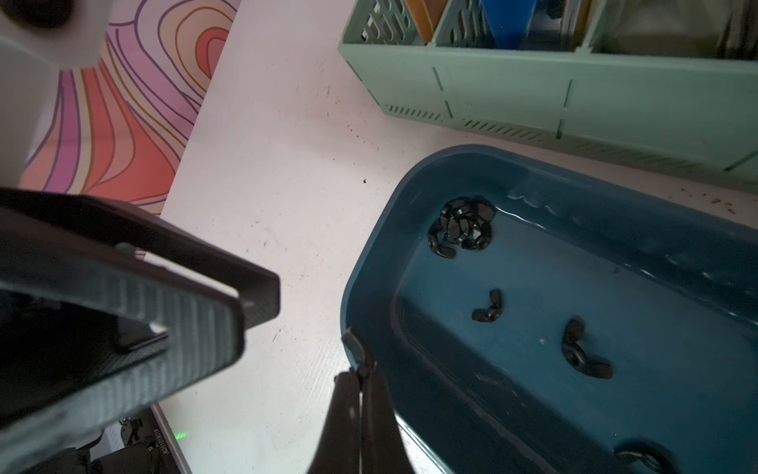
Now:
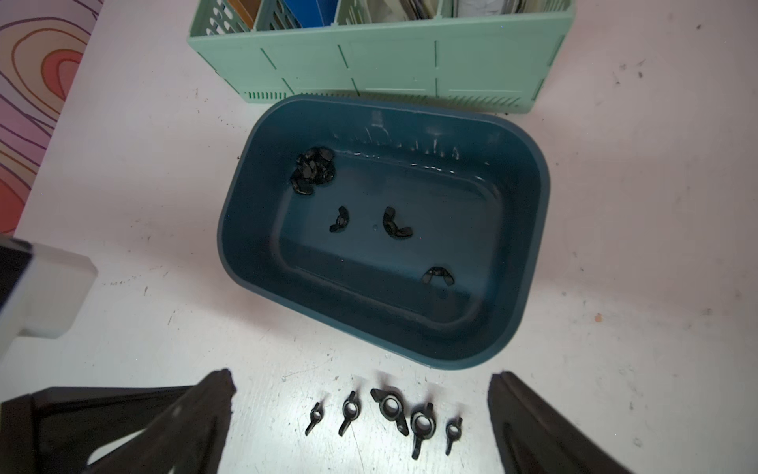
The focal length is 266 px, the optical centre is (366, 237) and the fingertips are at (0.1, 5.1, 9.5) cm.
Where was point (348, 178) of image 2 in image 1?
[512, 253]
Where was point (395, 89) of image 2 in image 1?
[634, 144]
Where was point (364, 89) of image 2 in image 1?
[575, 135]
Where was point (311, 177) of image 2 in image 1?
[458, 238]
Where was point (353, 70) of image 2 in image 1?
[573, 111]
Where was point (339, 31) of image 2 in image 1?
[585, 63]
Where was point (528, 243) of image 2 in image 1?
out of view
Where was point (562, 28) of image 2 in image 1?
out of view
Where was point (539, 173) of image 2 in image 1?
out of view
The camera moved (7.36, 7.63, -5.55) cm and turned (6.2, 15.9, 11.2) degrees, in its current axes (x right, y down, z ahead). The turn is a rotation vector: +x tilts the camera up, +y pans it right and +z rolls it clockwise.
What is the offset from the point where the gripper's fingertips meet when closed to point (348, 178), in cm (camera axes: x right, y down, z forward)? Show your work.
In image 1: (512, 253)
Lens distortion: small
With the camera's turn undone = (512, 253) rotated by (-6.2, -15.9, -11.2) degrees = (431, 260)
Shift in x = 431 - 348 = 83 px
Pixels from centre = 431 - 366 = 65 px
Depth = (focal length * move right - pixels from centre * move ahead) / shift = (266 * 7.36 - 65 * (-5.55)) / 83 = (1957.76 - (-360.75)) / 83 = 2318.51 / 83 = 27.9 cm
Right of the camera ~ -1.9 cm
Down from the camera ~ -5.7 cm
From the fingertips = (right, down, depth) - fingertips = (-1.9, -5.7, 27.9) - (0.1, 5.1, 9.5) = (-2.0, -10.8, 18.4) cm
Between the fingers? no
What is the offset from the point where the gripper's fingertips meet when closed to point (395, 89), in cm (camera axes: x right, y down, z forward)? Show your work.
In image 1: (634, 144)
Lens distortion: small
With the camera's turn undone = (634, 144) rotated by (-6.2, -15.9, -11.2) degrees = (495, 156)
Shift in x = 495 - 395 = 100 px
Pixels from centre = 495 - 366 = 129 px
Depth = (focal length * move right - pixels from centre * move ahead) / shift = (266 * 7.36 - 129 * (-5.55)) / 100 = (1957.76 - (-715.95)) / 100 = 2673.71 / 100 = 26.7 cm
Right of the camera ~ 2.9 cm
Down from the camera ~ -13.8 cm
From the fingertips = (right, down, depth) - fingertips = (2.9, -13.8, 26.7) - (0.1, 5.1, 9.5) = (2.8, -18.9, 17.2) cm
Between the fingers? no
